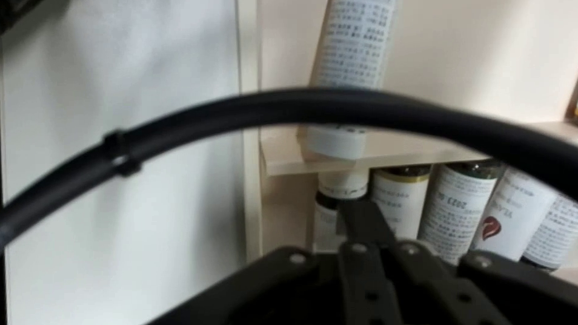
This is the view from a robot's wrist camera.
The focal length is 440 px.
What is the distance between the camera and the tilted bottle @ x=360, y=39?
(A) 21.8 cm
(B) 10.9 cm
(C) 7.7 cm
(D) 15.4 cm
D
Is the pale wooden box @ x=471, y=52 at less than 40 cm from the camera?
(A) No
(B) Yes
B
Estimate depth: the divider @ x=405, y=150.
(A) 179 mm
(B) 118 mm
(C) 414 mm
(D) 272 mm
A
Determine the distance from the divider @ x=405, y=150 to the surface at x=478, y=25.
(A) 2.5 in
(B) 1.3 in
A
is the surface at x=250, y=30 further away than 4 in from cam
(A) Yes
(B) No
A
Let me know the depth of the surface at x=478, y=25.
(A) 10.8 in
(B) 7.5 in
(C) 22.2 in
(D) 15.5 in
B
